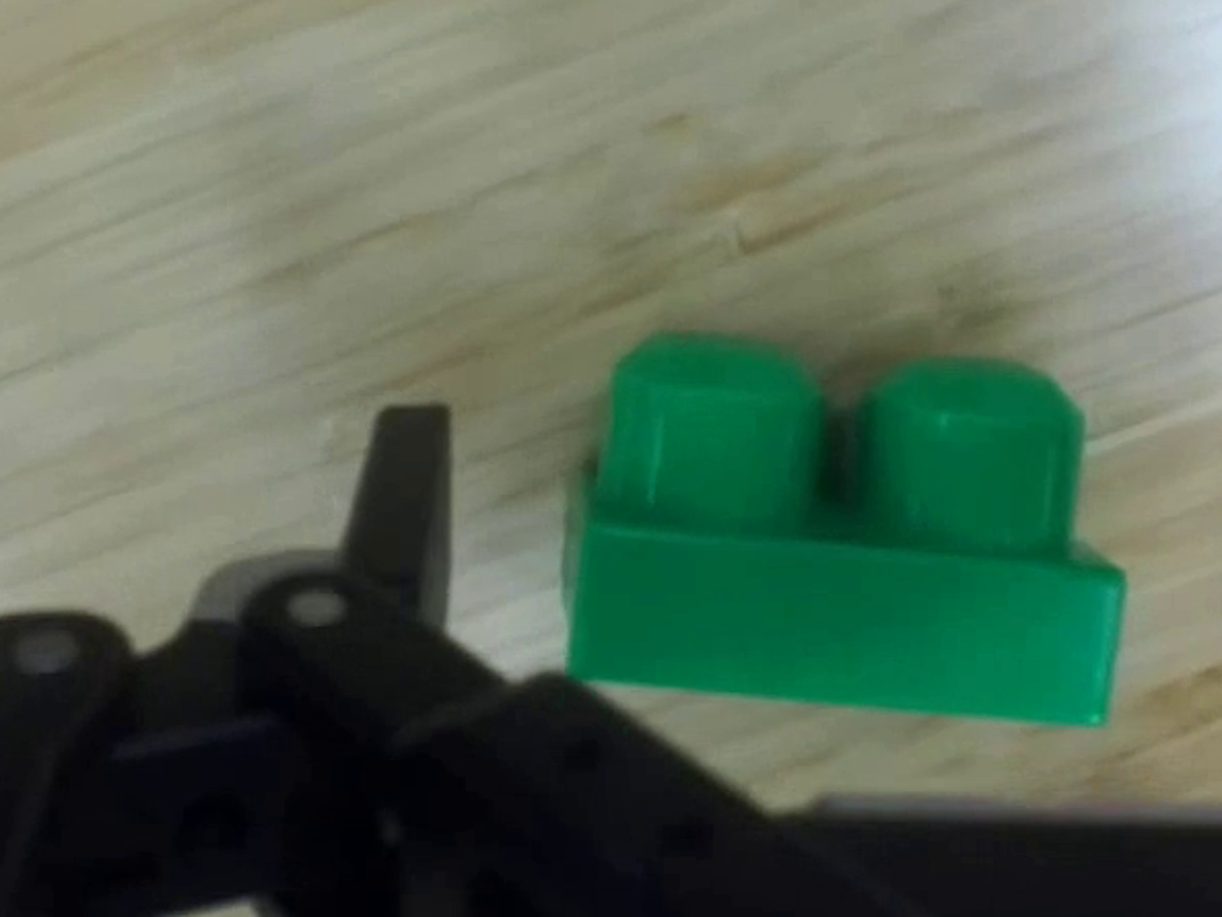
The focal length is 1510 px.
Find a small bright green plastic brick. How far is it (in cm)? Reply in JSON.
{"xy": [821, 561], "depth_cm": 18.7}
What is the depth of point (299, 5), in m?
0.20
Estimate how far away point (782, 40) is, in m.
0.20
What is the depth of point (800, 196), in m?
0.21
